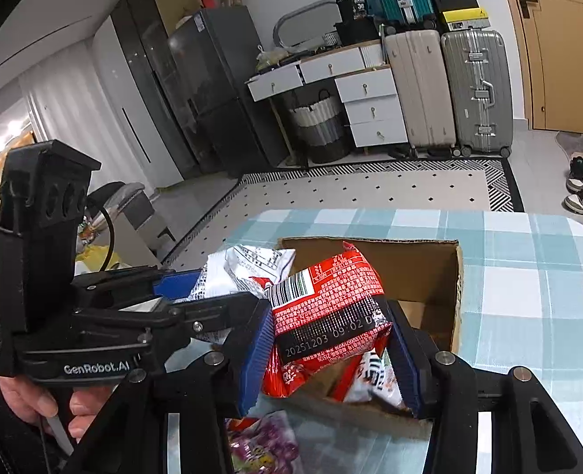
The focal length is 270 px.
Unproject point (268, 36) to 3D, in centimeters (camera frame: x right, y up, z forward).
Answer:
(-25.0, 160.5, 175.1)

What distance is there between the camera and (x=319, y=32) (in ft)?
5.064

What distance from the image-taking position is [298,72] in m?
1.449

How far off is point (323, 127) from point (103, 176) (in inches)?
108.95

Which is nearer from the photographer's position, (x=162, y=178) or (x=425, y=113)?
(x=425, y=113)

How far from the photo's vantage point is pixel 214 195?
2.254 metres

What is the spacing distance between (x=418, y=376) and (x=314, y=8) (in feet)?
7.057

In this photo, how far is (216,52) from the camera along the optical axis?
5.115 ft

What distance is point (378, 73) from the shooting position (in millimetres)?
1254

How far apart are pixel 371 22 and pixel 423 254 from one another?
1565mm

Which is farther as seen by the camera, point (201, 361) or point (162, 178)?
point (162, 178)

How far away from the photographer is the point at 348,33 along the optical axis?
1214 mm

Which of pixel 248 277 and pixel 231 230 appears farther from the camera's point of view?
pixel 231 230

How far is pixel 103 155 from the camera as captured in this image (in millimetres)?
2669

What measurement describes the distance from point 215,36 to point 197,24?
7.47 inches

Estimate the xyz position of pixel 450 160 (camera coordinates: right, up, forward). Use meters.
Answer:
(0.886, 0.442, 1.301)

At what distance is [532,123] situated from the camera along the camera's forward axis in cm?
122.9
